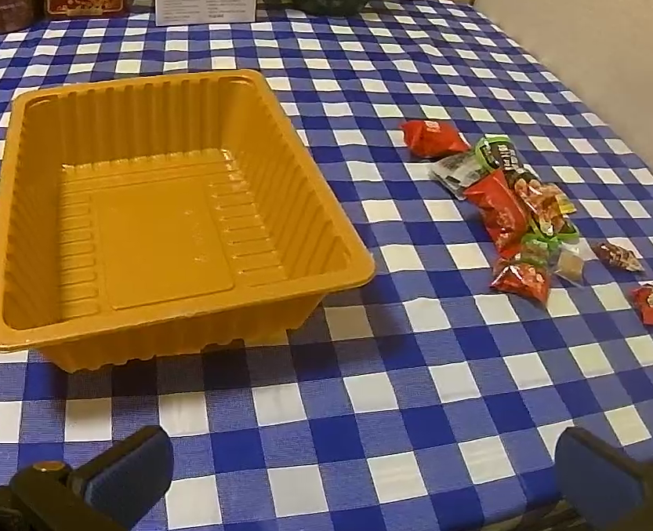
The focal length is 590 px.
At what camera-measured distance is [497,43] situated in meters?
0.803

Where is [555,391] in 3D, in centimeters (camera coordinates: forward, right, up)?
(35.6, 14.9, -8.2)

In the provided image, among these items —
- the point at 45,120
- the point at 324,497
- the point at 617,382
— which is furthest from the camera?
the point at 45,120

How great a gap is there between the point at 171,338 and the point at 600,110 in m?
0.616

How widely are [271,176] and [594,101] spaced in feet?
1.598

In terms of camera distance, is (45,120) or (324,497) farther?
(45,120)

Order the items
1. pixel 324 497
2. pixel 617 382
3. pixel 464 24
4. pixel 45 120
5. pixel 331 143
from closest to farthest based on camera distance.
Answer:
pixel 324 497, pixel 617 382, pixel 45 120, pixel 331 143, pixel 464 24

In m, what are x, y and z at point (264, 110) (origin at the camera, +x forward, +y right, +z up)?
(0.449, -0.050, 0.122)

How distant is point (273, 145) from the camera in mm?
428

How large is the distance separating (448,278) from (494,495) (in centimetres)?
17.3

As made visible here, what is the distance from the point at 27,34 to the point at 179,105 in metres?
0.358

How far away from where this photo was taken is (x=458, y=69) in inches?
27.96

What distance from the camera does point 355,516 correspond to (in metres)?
0.282

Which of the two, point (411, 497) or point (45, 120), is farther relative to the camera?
point (45, 120)

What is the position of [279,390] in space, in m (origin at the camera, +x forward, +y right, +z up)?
(0.335, -0.028, -0.073)

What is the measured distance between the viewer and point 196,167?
48.6 cm

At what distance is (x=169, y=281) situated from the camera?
15.19 inches

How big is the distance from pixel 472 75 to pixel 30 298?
590mm

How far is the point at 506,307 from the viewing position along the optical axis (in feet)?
1.339

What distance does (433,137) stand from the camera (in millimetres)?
527

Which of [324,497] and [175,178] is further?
[175,178]

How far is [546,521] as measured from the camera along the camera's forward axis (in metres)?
0.316

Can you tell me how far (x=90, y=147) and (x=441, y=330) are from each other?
1.066 ft
